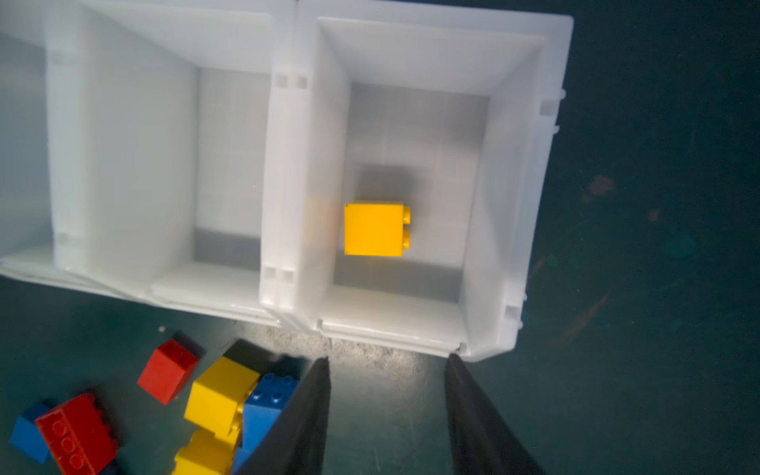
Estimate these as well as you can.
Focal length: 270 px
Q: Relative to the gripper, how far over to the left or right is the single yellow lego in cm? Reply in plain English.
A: That's 0.2 centimeters left.
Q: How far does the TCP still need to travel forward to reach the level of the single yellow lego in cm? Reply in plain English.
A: The single yellow lego: 9.2 centimeters.
